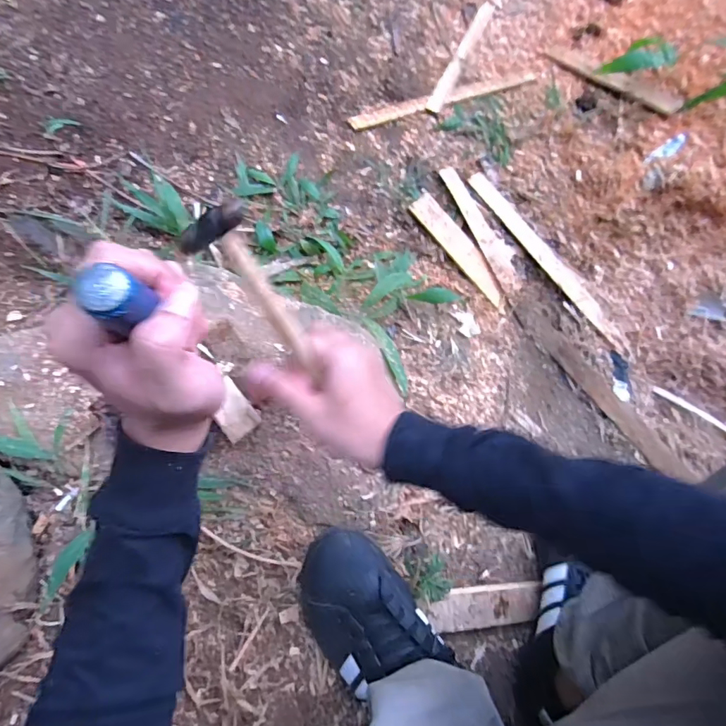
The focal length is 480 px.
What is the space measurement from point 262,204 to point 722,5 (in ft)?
3.676

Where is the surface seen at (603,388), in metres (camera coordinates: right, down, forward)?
(0.376, 0.040, 0.757)

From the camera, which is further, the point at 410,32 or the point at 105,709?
the point at 410,32

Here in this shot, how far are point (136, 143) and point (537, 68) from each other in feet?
2.574

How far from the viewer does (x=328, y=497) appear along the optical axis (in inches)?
19.61

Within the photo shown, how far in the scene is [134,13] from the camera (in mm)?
796

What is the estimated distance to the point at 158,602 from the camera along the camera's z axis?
28.5cm

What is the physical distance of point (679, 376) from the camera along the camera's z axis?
77.5 cm

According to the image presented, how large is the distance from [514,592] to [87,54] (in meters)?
0.987

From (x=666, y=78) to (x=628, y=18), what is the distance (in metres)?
0.250

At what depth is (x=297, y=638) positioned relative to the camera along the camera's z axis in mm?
503

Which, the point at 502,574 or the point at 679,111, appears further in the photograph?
the point at 679,111

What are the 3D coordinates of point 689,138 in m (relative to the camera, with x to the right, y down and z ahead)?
(0.595, -0.410, 0.871)

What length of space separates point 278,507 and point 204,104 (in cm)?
63.1

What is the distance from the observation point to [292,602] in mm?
500

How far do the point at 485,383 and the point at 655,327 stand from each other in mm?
323

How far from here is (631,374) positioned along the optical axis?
0.777 m

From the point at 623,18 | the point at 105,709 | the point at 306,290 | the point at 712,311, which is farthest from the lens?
the point at 623,18

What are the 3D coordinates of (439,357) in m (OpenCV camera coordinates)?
(0.110, -0.008, 0.695)

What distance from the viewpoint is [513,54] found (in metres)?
0.972

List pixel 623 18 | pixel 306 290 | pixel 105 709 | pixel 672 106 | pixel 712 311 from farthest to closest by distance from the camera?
1. pixel 623 18
2. pixel 672 106
3. pixel 712 311
4. pixel 306 290
5. pixel 105 709

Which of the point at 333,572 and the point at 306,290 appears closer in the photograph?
the point at 333,572

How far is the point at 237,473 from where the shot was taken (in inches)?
18.70
